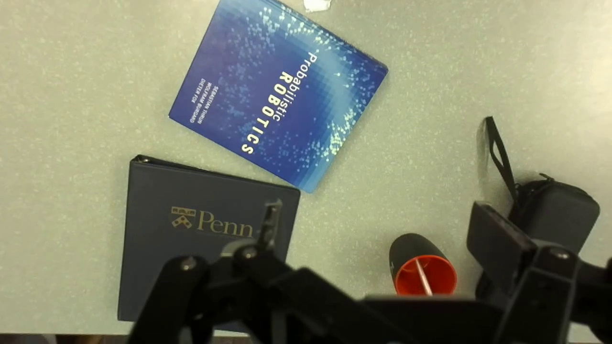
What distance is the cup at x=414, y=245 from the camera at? 53.3 centimetres
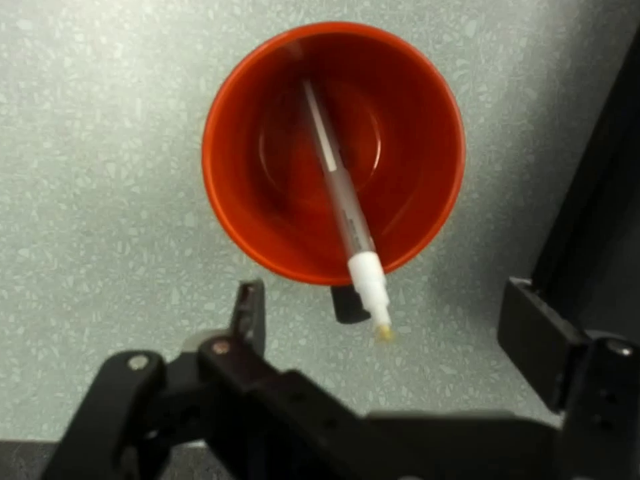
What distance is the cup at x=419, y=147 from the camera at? 19.5 centimetres
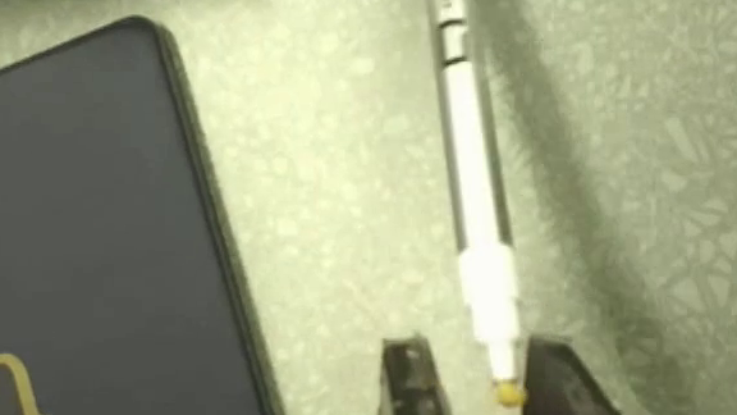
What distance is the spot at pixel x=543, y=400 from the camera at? 16.0 centimetres
